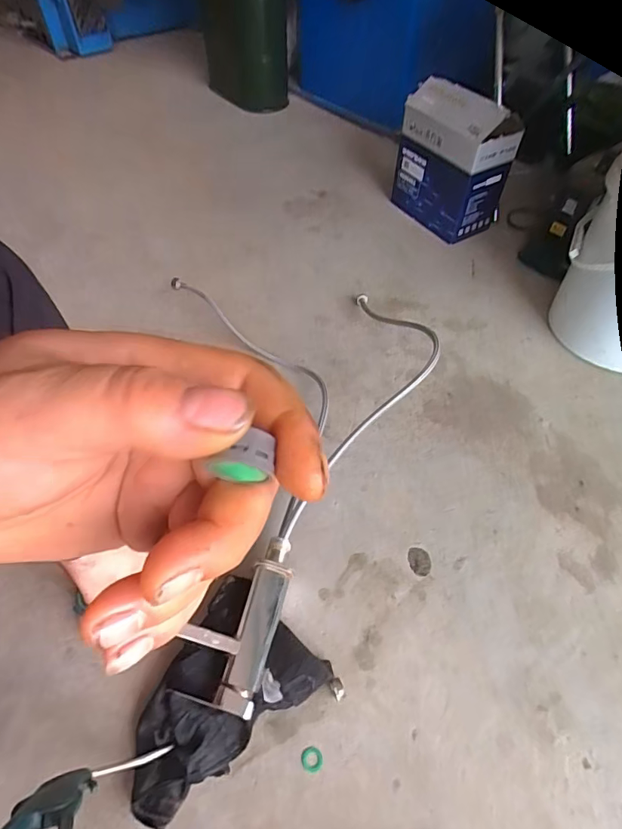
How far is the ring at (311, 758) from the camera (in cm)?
53.9
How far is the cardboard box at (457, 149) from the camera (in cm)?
113.3
